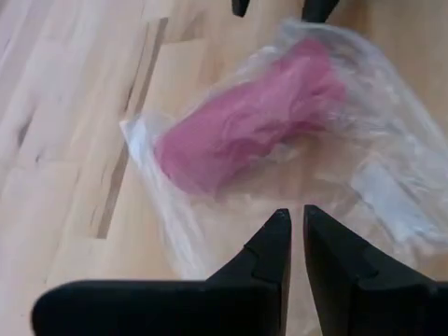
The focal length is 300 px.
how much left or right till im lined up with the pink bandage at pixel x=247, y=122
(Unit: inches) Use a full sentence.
To line the gripper up with the pink bandage at pixel x=247, y=122, it needs to move 0.9 inches left.
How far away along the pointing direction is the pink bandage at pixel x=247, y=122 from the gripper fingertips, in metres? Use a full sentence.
Moving straight along its axis, the tool tip reaches the level of the pink bandage at pixel x=247, y=122 after 0.077 metres.
